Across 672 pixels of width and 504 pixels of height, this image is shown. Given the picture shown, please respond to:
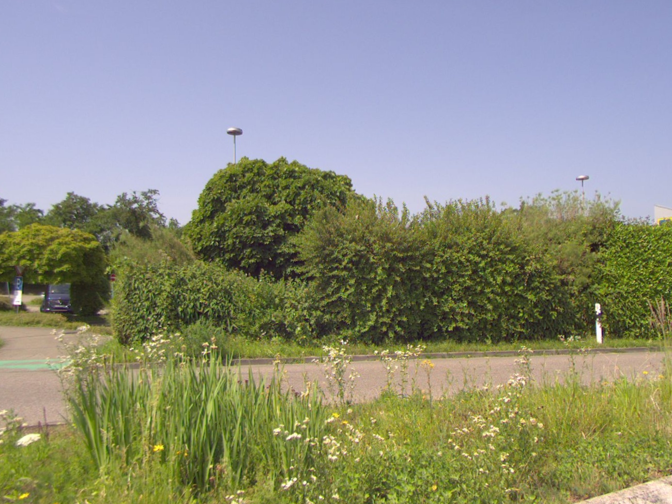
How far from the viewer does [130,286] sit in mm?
11689

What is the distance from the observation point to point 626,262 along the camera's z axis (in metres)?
14.9

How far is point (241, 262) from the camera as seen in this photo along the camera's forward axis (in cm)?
1487

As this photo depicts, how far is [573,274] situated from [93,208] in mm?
79021

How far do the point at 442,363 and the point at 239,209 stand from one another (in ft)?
23.1

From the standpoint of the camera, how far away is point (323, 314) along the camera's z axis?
11834 mm

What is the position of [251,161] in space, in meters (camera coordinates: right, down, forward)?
(-2.52, -2.58, 15.21)

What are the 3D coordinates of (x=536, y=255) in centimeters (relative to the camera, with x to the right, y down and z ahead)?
(530, 9, 1356)

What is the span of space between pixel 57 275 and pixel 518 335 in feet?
62.9

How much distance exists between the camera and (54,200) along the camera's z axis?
7692 centimetres

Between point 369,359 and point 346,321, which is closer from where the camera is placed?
point 369,359

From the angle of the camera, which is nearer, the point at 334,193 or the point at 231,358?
the point at 231,358

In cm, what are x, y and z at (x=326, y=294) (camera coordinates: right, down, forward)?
(-21, 96, 1194)

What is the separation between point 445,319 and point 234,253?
591cm

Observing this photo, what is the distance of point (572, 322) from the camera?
14.2 m

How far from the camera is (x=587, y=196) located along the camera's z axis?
1620 cm

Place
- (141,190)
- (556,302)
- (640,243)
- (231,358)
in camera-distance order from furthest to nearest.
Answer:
1. (141,190)
2. (640,243)
3. (556,302)
4. (231,358)

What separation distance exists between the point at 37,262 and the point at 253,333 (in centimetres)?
1493

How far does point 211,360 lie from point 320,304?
3156 mm

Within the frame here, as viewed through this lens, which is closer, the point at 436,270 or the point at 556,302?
the point at 436,270

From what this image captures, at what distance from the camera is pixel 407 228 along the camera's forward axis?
11908 mm

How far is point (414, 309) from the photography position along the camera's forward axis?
12.5 m

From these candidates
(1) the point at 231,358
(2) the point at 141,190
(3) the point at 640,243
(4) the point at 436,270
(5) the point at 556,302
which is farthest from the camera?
(2) the point at 141,190
